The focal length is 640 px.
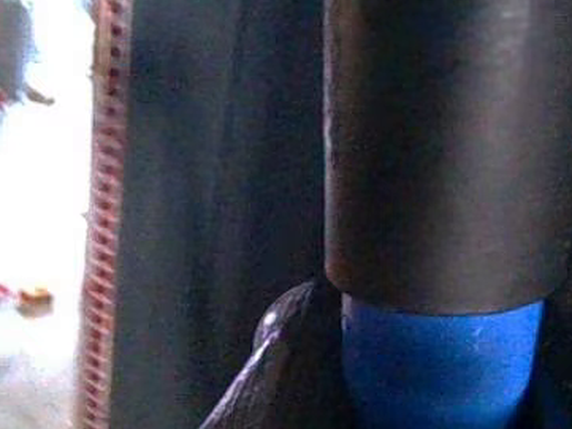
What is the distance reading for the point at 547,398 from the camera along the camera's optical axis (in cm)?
6.1

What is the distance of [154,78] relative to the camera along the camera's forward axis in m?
0.620

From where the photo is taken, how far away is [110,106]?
627mm

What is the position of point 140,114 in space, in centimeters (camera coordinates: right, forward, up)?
(-13.4, 63.1, 9.1)

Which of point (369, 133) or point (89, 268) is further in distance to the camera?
point (89, 268)

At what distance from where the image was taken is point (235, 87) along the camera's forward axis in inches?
24.86

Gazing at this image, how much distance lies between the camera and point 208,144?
2.146ft

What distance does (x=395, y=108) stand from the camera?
5.6cm

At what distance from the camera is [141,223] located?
67.2 cm

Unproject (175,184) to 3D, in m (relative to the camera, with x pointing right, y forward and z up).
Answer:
(-0.109, 0.664, 0.028)

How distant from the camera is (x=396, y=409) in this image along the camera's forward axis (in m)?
0.062

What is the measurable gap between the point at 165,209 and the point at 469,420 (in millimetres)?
627

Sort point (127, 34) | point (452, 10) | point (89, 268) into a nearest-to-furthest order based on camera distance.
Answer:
point (452, 10), point (127, 34), point (89, 268)

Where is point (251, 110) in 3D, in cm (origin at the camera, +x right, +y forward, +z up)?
(-3.1, 62.8, 9.7)

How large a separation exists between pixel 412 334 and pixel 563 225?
1.8 centimetres

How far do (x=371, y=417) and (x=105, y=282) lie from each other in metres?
0.661

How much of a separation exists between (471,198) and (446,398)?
0.065 ft

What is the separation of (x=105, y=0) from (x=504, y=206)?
591 millimetres

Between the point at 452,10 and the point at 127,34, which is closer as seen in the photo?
the point at 452,10

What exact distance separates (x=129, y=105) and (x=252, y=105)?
0.371 ft

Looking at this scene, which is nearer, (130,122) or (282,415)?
(282,415)

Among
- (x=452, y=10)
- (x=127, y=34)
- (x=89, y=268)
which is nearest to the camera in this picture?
(x=452, y=10)

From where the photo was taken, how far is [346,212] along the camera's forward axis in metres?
0.061
